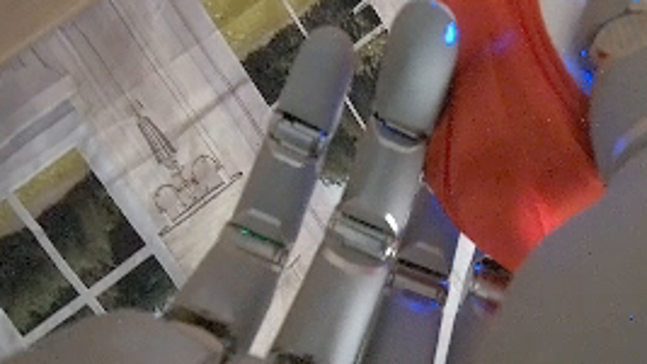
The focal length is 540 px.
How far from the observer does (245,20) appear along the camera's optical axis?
2.097ft

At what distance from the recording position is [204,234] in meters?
0.641

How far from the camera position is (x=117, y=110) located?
65.3 cm

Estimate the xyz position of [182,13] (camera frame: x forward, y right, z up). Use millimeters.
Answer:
(646, -140, 159)

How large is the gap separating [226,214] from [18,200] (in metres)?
0.218

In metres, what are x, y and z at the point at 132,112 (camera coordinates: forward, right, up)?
(0.651, -0.197, 0.063)

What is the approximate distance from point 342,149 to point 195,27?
0.632 ft

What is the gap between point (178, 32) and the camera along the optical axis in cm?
64.6

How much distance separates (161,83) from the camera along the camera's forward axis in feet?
2.124

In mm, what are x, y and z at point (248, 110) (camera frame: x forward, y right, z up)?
(637, -75, 68)

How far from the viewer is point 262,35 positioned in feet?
2.091

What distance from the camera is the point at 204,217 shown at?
641 millimetres

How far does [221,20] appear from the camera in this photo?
2.106 feet

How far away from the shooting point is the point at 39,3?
60.2 cm
